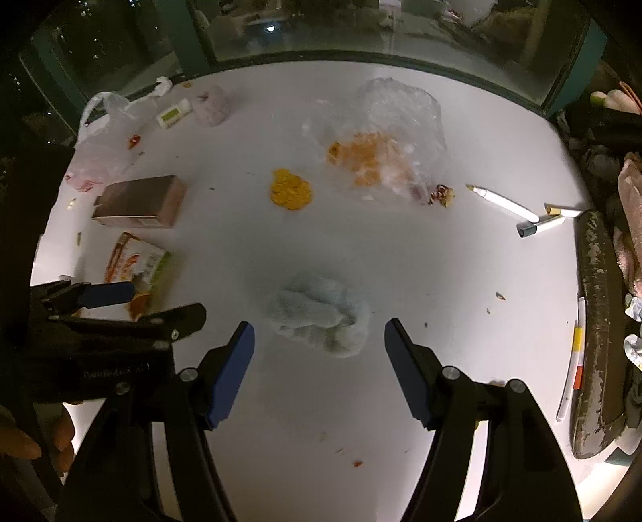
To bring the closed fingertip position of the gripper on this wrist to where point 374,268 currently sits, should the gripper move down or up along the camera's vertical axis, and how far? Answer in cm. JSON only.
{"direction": "up", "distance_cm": 3.5}

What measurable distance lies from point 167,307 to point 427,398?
0.837 ft

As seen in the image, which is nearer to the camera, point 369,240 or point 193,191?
point 369,240

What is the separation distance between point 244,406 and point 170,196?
0.798 feet

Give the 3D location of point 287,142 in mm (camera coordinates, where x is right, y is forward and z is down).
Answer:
(-39, 287, -159)

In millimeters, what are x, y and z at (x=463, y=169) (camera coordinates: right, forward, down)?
(188, 261, -125)

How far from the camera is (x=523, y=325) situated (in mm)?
196

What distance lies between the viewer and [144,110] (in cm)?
30.3

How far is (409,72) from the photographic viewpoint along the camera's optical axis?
1.128 feet

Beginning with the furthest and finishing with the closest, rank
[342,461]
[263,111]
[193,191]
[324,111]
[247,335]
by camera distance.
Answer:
[263,111], [193,191], [324,111], [342,461], [247,335]

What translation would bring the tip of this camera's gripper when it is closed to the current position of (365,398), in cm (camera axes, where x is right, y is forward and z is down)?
(4.0, 6.1, 7.9)

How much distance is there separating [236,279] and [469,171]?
310mm

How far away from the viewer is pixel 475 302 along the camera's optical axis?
0.688ft

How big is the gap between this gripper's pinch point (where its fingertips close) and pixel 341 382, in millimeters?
94

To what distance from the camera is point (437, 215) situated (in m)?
0.242

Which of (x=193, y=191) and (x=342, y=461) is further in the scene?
(x=193, y=191)

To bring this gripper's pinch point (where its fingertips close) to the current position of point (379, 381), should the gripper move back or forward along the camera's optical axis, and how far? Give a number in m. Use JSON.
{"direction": "forward", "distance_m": 0.065}

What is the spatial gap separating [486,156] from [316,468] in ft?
1.426

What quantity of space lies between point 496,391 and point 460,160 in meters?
0.299

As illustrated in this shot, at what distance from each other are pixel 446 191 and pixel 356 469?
29.7 centimetres

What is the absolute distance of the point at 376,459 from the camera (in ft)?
0.554

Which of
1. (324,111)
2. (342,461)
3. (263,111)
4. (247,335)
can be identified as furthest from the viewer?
(263,111)

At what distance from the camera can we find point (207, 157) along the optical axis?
0.291 meters

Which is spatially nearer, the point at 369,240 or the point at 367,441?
the point at 367,441

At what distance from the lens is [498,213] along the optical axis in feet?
0.787

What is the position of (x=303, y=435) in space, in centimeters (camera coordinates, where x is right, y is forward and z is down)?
(-1.4, 18.2, 14.9)

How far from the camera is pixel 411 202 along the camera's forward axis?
0.248 m
